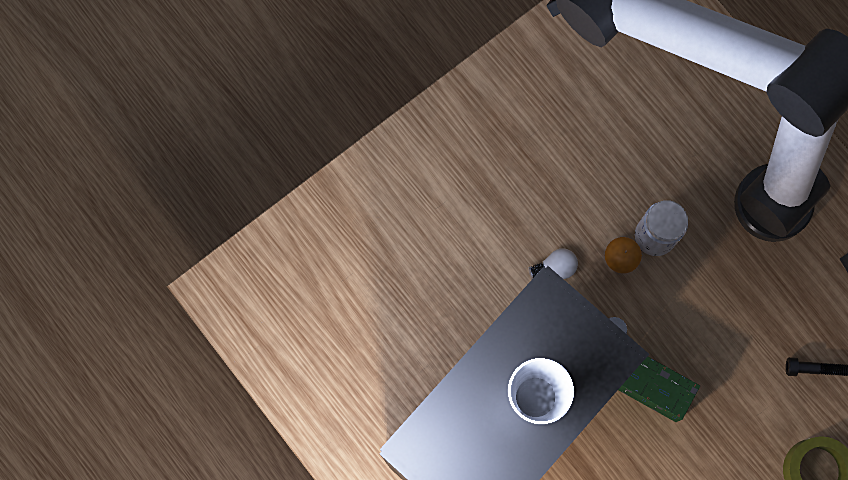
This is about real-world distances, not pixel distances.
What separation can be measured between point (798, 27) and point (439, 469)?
187.8 cm

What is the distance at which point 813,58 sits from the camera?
77.92 inches

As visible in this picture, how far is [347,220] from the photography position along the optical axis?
8.316 ft

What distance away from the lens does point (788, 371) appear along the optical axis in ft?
8.07

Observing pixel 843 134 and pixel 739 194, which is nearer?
pixel 739 194

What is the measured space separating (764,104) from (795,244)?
0.25 meters

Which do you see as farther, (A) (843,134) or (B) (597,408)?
(A) (843,134)

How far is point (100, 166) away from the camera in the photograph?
3.37m

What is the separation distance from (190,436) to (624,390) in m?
1.18

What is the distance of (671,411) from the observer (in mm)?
2402

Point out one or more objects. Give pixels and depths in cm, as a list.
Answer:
- cup (540, 391): 195.4 cm
- bolt (814, 368): 245.9 cm

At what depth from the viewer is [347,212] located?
253.7 centimetres

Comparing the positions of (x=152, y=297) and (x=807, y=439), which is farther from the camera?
(x=152, y=297)

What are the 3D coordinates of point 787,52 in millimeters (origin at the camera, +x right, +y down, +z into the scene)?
(492, -254, 2010)

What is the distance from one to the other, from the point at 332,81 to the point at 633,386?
1.28m

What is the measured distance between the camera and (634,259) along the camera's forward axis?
2.47m

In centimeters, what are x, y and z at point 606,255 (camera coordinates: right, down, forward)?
(30.5, 2.6, 248.4)

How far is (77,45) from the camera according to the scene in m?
3.42
